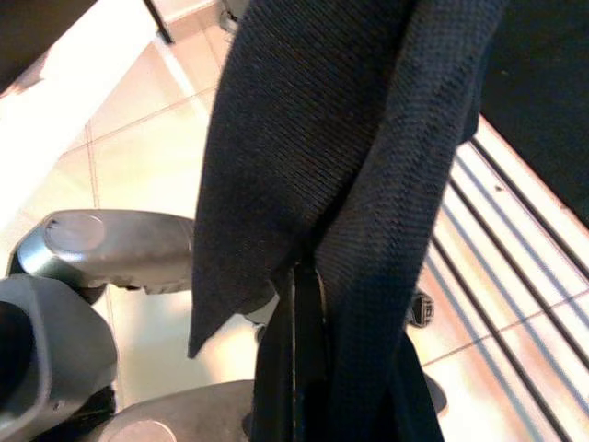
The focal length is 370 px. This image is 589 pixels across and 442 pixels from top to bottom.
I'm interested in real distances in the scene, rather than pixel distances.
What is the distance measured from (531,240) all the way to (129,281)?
82.0 centimetres

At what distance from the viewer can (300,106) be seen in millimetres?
79

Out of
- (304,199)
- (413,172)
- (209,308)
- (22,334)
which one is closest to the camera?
(413,172)

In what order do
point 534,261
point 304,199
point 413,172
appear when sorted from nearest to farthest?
point 413,172
point 304,199
point 534,261

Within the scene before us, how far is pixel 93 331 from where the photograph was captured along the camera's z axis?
309 mm

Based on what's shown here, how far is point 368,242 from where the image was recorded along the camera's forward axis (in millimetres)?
64

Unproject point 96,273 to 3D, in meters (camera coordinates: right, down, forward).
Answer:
(-0.181, 0.051, 0.338)

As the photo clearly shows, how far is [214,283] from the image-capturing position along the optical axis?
12.7 centimetres

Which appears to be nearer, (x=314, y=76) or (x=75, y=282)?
(x=314, y=76)

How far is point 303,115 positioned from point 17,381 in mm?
276

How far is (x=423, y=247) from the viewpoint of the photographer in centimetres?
6.3

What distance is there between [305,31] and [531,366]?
845 mm

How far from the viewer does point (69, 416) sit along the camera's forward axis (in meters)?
0.269

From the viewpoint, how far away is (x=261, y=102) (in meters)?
0.083

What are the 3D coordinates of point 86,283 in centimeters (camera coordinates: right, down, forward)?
(-19.1, 6.0, 33.9)

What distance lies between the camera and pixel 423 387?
66 mm

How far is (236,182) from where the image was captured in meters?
0.097

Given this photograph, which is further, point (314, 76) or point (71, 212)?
point (71, 212)

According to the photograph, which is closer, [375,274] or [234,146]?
[375,274]

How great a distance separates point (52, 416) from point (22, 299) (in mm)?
85

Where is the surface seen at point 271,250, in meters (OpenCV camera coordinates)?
(-0.007, 0.010, 0.107)

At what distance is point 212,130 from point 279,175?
0.021 metres

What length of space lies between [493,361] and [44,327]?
767 mm
